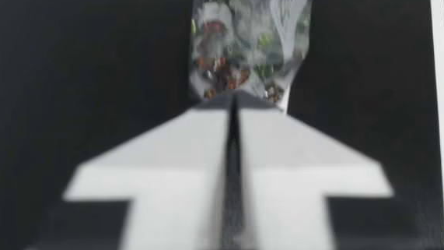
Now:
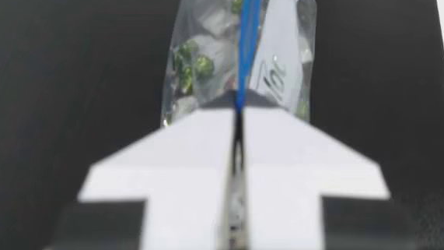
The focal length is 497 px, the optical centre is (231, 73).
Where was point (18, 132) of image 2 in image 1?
[65, 26]
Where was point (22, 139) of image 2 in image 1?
[69, 31]
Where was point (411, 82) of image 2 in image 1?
[400, 14]
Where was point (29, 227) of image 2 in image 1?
[77, 97]
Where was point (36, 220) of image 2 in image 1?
[83, 93]
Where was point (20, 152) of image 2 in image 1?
[67, 41]
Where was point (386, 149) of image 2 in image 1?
[374, 64]
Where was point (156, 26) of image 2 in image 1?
out of view
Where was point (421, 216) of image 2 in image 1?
[398, 115]
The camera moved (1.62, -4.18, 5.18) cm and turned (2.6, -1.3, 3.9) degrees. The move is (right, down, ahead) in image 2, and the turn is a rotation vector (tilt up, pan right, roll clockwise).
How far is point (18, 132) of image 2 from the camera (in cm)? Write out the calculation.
Same point in image 1: (65, 26)
Lens distortion: small
With the camera's turn undone = (65, 26) rotated by (-2.6, 1.3, -3.9) degrees = (76, 60)
Disparity in y = 60 − 132 = -72 px
Pixels from centre = 60 − 73 = -13 px
Depth = (focal length × move down − pixels from centre × move ahead) / disparity = (497 × (-4.18) − (-13) × 5.18) / (-72) = (-2077.46 − (-67.34)) / (-72) = -2010.12 / (-72) = 27.9 cm
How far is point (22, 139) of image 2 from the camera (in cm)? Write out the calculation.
Same point in image 1: (69, 31)
Lens distortion: small
With the camera's turn undone = (69, 31) rotated by (-2.6, 1.3, -3.9) degrees = (80, 64)
Disparity in y = 64 − 139 = -75 px
Pixels from centre = 64 − 73 = -9 px
Depth = (focal length × move down − pixels from centre × move ahead) / disparity = (497 × (-4.18) − (-9) × 5.18) / (-75) = (-2077.46 − (-46.62)) / (-75) = -2030.84 / (-75) = 27.1 cm
